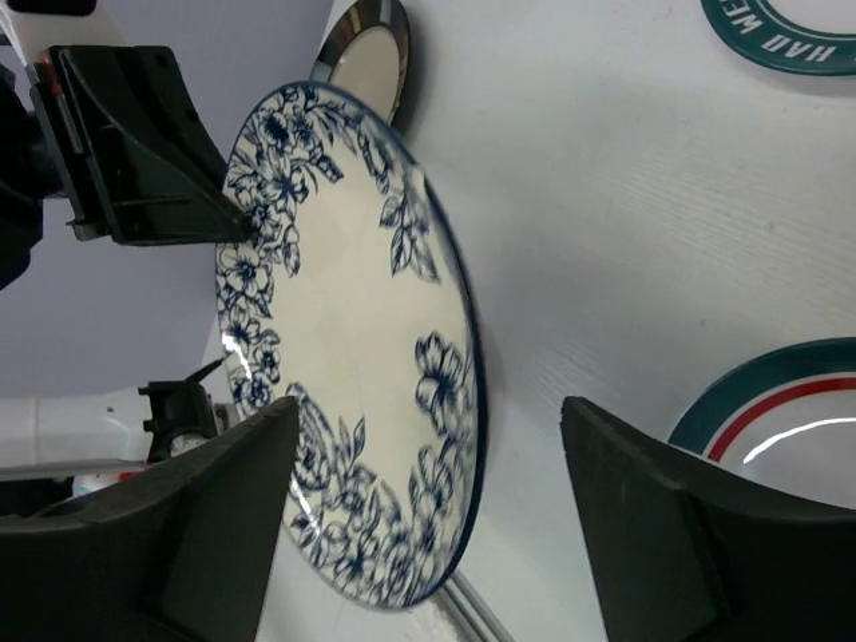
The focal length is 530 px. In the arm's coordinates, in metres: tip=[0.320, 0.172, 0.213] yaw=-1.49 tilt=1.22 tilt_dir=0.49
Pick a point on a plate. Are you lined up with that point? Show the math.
Plate: at (349, 388)
Spot straight below the gripper: (711, 415)
Gap right in the image: about -0.078 m
Gap up in the image: about 0.012 m
Image right, in the arm's axes = (cos(yaw), sin(yaw)) = (cos(-1.49), sin(-1.49)) = (0.081, -0.997)
Image up, in the arm's axes = (-sin(yaw), cos(yaw)) = (0.997, 0.081)
Move = gap right * image right + gap up * image up = -0.078 * (0.081, -0.997) + 0.012 * (0.997, 0.081) = (0.006, 0.079) m
Target = tip + move = (0.320, 0.172) + (0.006, 0.079) = (0.326, 0.251) m
Length of the move = sqrt(0.006^2 + 0.079^2) = 0.079 m
Lined up (within 0.02 m)? 0.079 >= 0.02, so no
